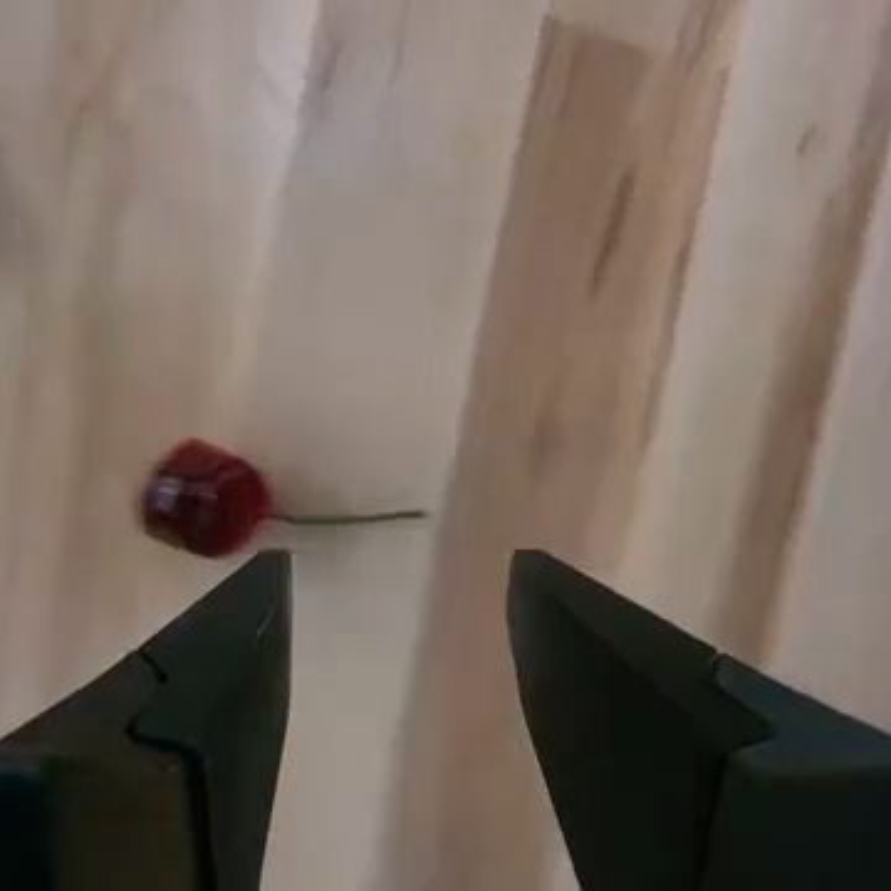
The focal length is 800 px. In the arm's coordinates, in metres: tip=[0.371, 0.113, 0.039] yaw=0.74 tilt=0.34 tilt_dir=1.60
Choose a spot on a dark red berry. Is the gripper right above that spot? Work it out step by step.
Dark red berry: at (206, 493)
Where the gripper would land: (339, 529)
Error right in the image ≈ -0.027 m
Error up in the image ≈ 0.009 m
Image right, in the arm's axes = (cos(yaw), sin(yaw)) = (cos(0.74), sin(0.74)) = (0.738, 0.674)
Image up, in the arm's axes = (-sin(yaw), cos(yaw)) = (-0.674, 0.738)
Move = error right × image right + error up × image up = -0.027 × (0.738, 0.674) + 0.009 × (-0.674, 0.738) = (-0.026, -0.012) m
Goal = tip + move = (0.371, 0.113) + (-0.026, -0.012) = (0.345, 0.101) m
Length of the move = √((-0.026)² + (-0.012)²) = 0.029 m
Lined up (within 0.02 m)? 0.029 ≥ 0.02, so no
